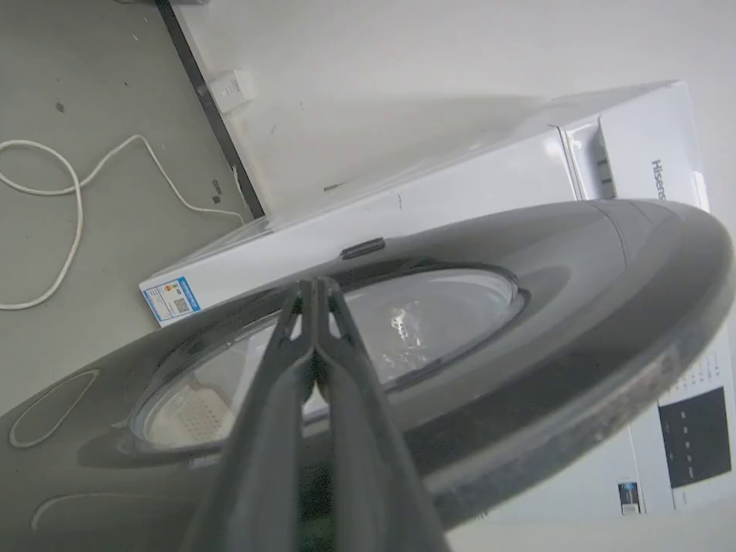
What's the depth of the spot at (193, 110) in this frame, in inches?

The depth of the spot at (193, 110) is 38.8 in.

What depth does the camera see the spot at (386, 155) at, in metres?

Looking through the camera, the spot at (386, 155) is about 1.038 m away.

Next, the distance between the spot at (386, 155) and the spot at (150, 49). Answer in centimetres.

The actual distance between the spot at (386, 155) and the spot at (150, 49) is close to 68.5 cm.

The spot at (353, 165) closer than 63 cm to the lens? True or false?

false

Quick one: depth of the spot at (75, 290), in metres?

The spot at (75, 290) is at a depth of 0.570 m.

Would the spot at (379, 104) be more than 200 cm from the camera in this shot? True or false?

false

